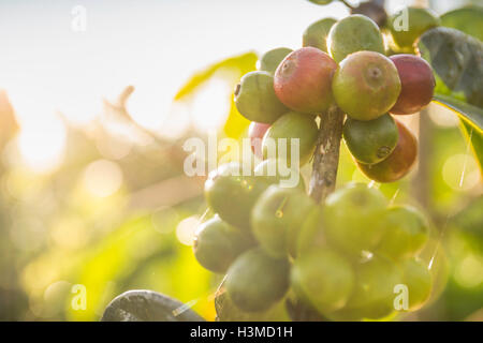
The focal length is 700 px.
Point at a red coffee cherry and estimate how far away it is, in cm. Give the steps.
Location: (306, 80)
Endpoints: (302, 112), (309, 46)
Span in the image = sqrt((309 - 302)^2 + (112 - 46)^2) = 66 px
Physical span: about 1.6 cm
Depth = focal length * physical span / span in the image = 700 * 1.6 / 66 = 17.0 cm
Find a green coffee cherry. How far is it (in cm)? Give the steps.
Location: (354, 219)
Endpoints: (348, 254), (361, 183)
Span in the image = sqrt((361 - 348)^2 + (254 - 183)^2) = 72 px
Physical span: about 1.4 cm
Depth = focal length * physical span / span in the image = 700 * 1.4 / 72 = 13.6 cm
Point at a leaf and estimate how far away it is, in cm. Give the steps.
Location: (147, 309)
Endpoints: (106, 307), (203, 319)
Span in the image = sqrt((203 - 106)^2 + (319 - 307)^2) = 98 px
Physical span: about 2.1 cm
Depth = focal length * physical span / span in the image = 700 * 2.1 / 98 = 15.0 cm
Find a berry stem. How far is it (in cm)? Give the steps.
Location: (326, 154)
Endpoints: (319, 202), (335, 106)
Span in the image = sqrt((335 - 319)^2 + (202 - 106)^2) = 97 px
Physical span: about 2.2 cm
Depth = focal length * physical span / span in the image = 700 * 2.2 / 97 = 15.9 cm
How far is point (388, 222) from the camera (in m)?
0.141
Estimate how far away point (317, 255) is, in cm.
13.5
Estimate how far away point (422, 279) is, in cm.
15.1
